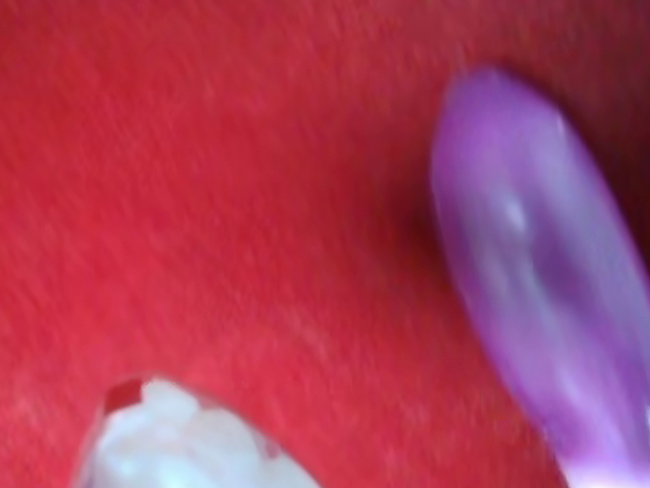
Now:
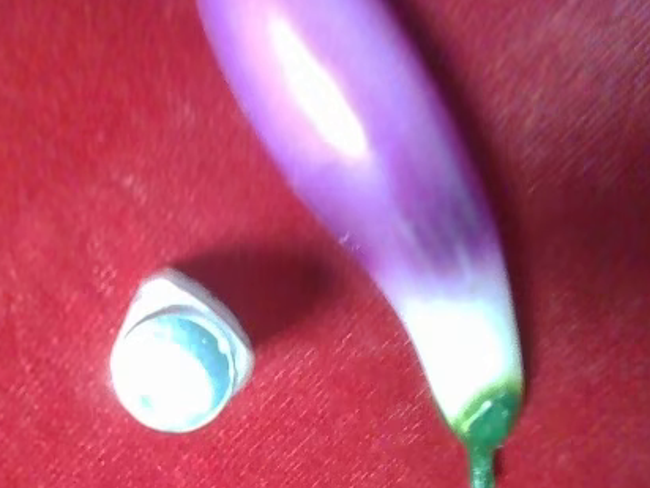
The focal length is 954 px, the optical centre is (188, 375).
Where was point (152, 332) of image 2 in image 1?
out of view
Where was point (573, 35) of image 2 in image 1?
out of view
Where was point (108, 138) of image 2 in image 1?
[296, 289]
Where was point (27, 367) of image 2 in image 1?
out of view
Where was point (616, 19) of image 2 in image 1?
out of view
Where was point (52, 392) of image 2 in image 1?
out of view
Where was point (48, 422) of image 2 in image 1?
out of view
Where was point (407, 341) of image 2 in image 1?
out of view
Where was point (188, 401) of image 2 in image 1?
out of view
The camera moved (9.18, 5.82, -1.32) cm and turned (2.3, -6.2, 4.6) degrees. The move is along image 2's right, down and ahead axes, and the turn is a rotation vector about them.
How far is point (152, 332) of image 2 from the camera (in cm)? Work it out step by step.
Match in image 1: out of view, so can't triangulate
Depth by eye: about 23.3 cm
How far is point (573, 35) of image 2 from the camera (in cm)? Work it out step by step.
Match in image 1: out of view, so can't triangulate
Depth by eye: about 30.4 cm
